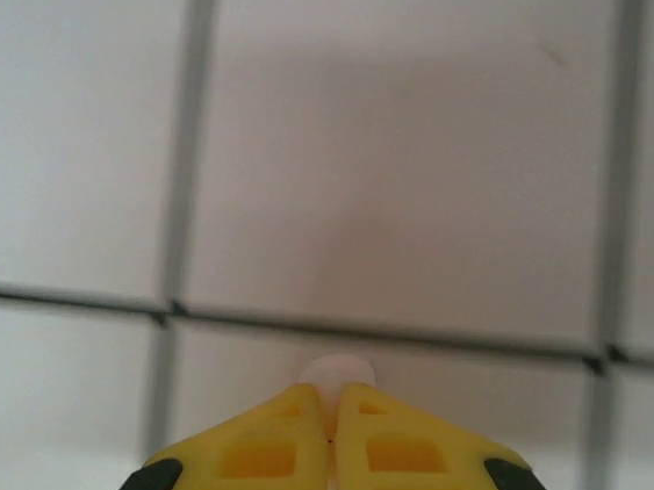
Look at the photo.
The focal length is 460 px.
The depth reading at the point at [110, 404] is 106 millimeters.
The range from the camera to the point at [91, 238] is 108 millimeters.
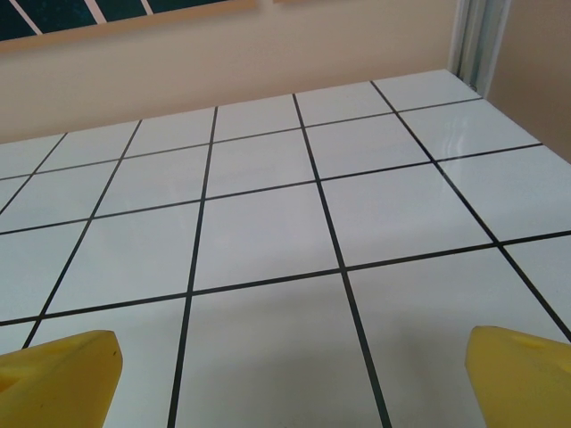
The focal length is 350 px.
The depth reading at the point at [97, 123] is 466 millimeters.
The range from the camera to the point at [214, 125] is 411 millimeters.
